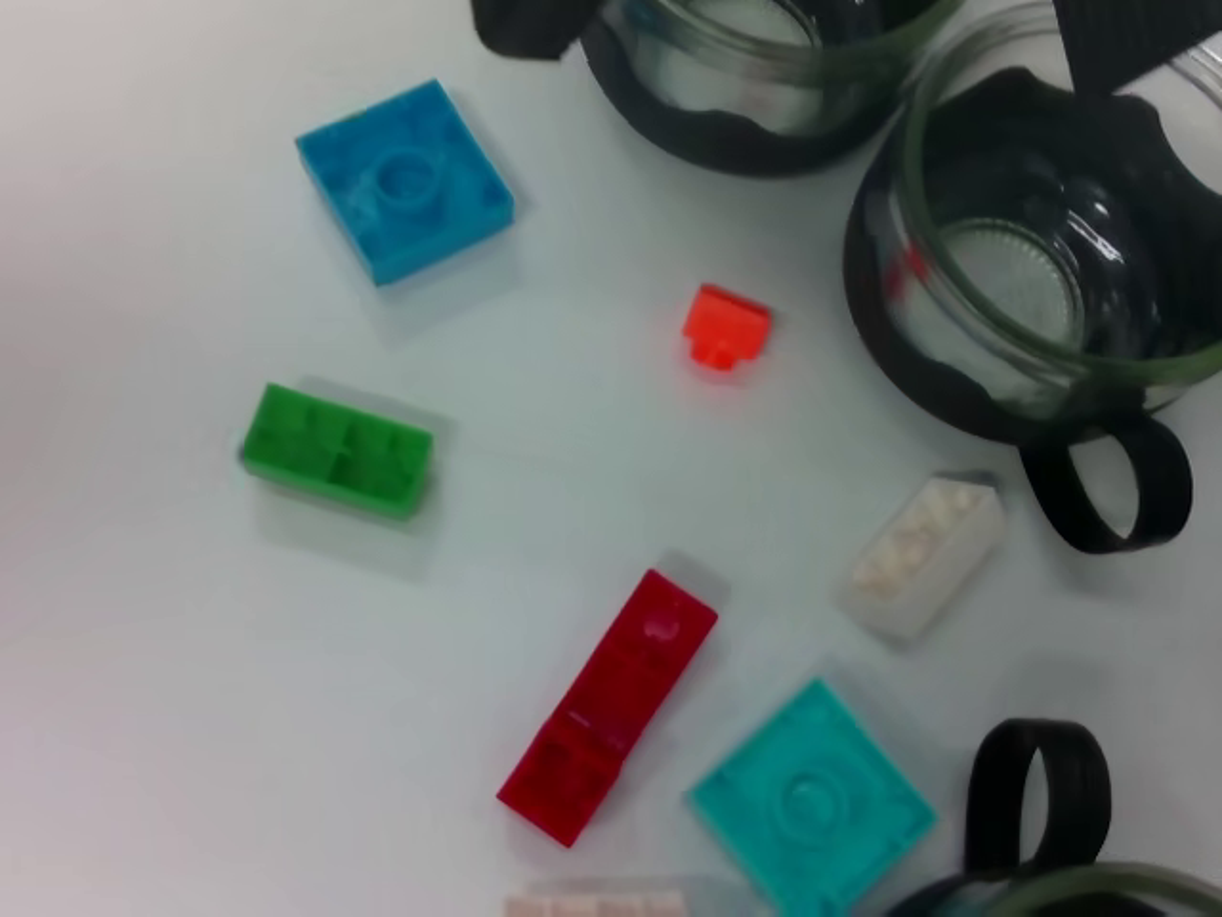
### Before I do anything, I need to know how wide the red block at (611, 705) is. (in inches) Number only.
0.6

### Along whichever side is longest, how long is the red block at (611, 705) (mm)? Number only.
48

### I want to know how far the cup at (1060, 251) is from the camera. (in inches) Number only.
9.7

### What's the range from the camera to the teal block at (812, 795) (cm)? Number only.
20.1

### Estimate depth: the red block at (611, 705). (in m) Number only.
0.203

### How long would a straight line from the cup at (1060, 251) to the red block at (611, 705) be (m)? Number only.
0.135

